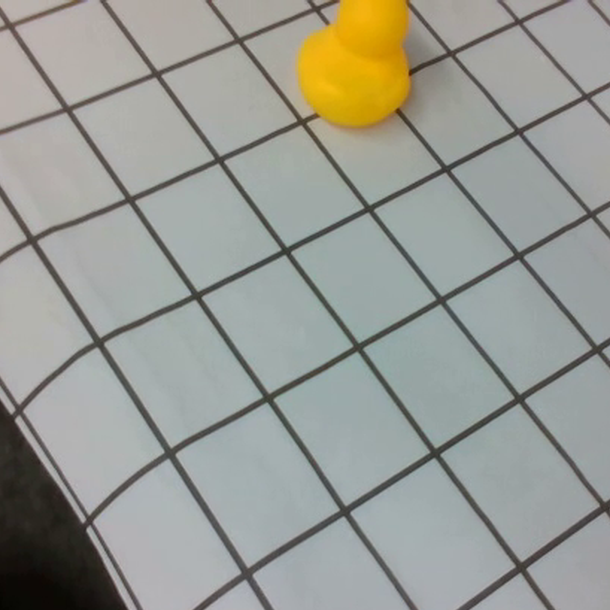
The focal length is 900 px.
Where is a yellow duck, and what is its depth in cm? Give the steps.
Pixel: (358, 67)
Opposite edges: (297, 64), (407, 64)
Span in pixels = 407 - 297 = 110 px
Actual span ≈ 4.5 cm
Distance = focal length × actual span / span in pixels = 900 × 4.5 / 110 = 36.8 cm
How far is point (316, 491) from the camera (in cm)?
30.6
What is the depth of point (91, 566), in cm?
114.4
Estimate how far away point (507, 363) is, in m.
0.337
